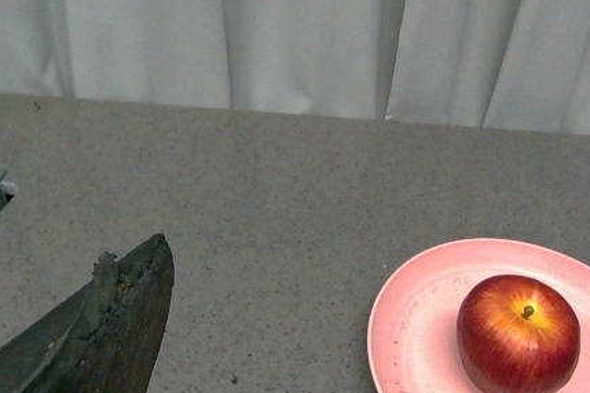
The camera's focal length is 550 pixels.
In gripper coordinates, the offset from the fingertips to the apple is 10.0 cm right, 20.3 cm down and 17.0 cm forward.
